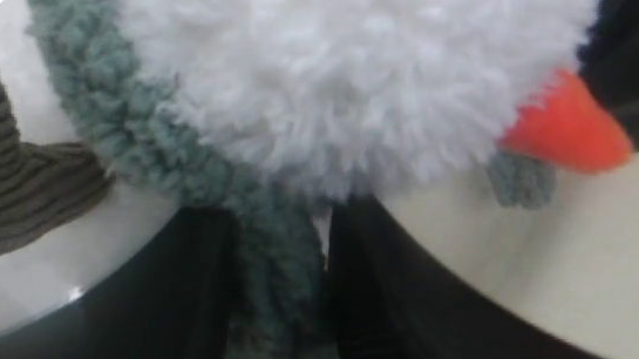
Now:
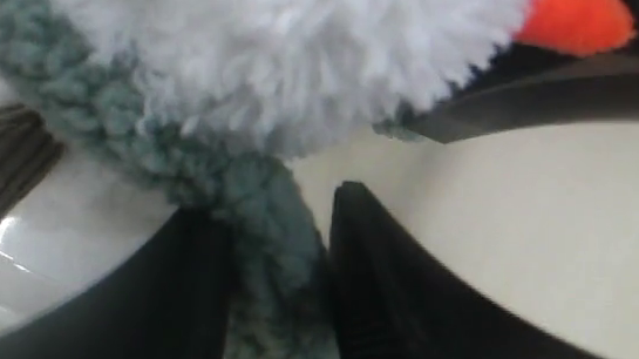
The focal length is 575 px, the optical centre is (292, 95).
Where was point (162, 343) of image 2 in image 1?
on the gripper
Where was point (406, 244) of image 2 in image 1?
on the gripper
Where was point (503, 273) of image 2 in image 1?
out of view
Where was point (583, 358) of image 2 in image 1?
on the gripper
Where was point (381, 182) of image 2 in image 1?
hidden
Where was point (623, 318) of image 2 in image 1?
out of view
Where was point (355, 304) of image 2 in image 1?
on the gripper
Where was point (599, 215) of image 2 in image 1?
out of view
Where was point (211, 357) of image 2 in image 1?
on the gripper
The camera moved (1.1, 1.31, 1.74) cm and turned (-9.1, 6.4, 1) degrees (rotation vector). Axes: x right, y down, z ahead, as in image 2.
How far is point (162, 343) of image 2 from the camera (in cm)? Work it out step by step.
In image 1: it moves with the camera, so can't triangulate
Estimated depth: about 6.0 cm
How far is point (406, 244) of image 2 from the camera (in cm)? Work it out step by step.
In image 1: it moves with the camera, so can't triangulate
Estimated depth: about 8.9 cm
